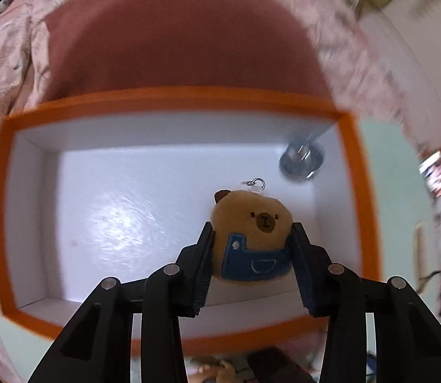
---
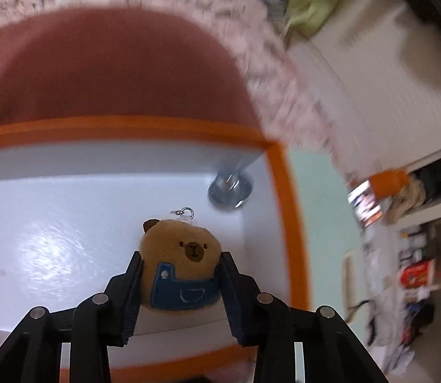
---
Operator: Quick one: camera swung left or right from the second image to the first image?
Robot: left
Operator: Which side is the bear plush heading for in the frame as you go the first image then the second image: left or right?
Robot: left
